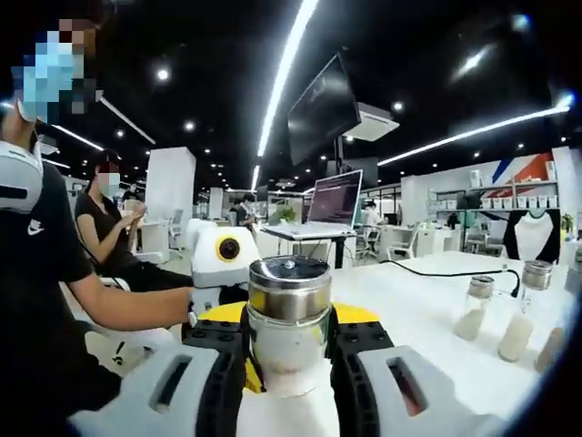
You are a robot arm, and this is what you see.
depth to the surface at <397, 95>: 231 centimetres.
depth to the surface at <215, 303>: 16 centimetres.
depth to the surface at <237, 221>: 375 centimetres.
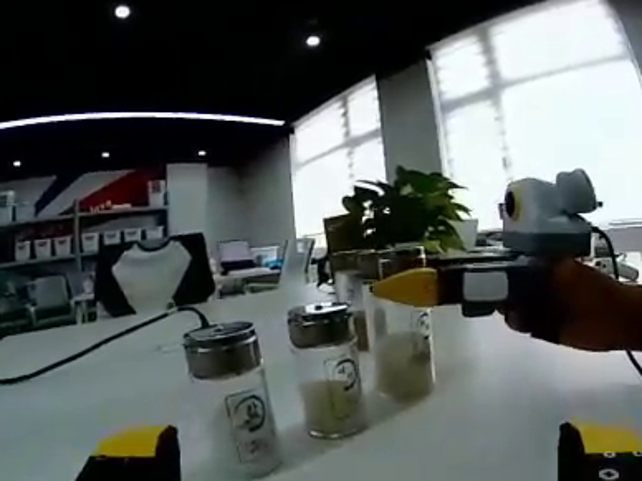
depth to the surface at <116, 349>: 53 centimetres.
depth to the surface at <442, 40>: 257 centimetres.
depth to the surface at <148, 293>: 112 centimetres.
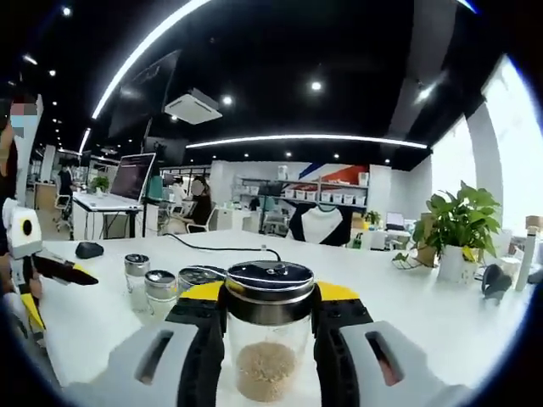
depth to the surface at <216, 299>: 8 centimetres.
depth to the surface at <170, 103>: 246 centimetres.
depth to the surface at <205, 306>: 7 centimetres.
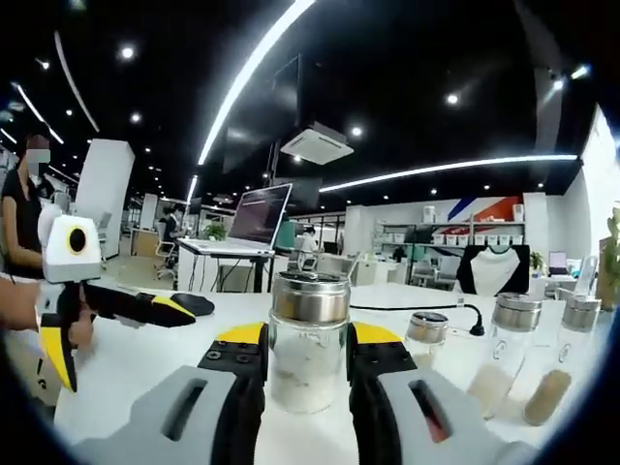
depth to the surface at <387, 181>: 490 centimetres.
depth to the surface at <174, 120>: 284 centimetres.
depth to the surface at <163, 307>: 15 centimetres.
